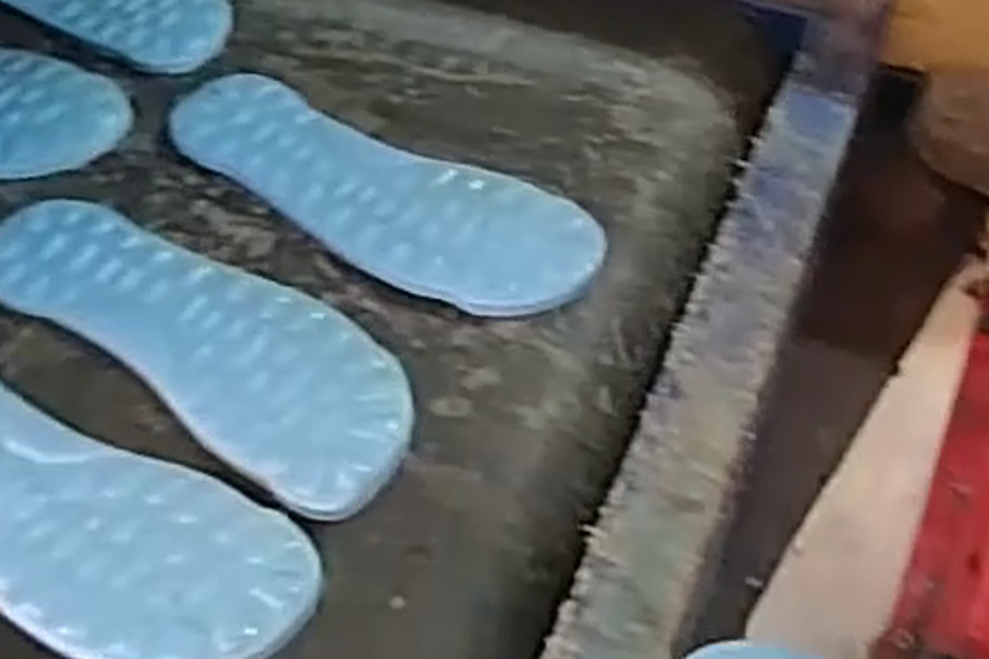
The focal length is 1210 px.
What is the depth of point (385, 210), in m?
0.60
